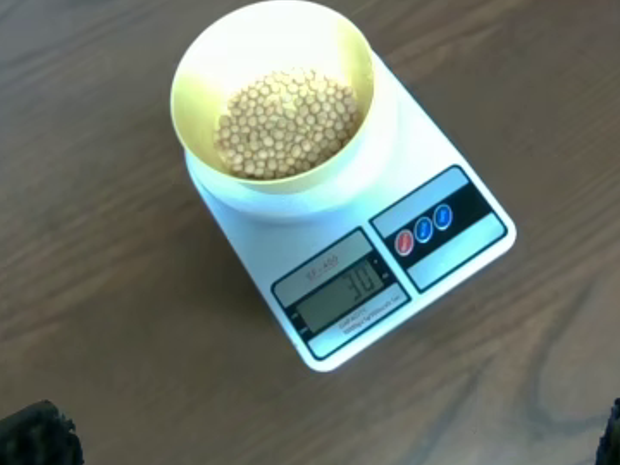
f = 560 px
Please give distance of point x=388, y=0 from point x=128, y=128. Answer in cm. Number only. 21.9
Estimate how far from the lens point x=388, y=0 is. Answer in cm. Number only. 42.8
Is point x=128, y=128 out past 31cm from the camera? Yes.
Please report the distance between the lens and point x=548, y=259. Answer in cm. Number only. 33.9
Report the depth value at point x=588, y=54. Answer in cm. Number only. 38.4
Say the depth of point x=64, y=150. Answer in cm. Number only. 43.0
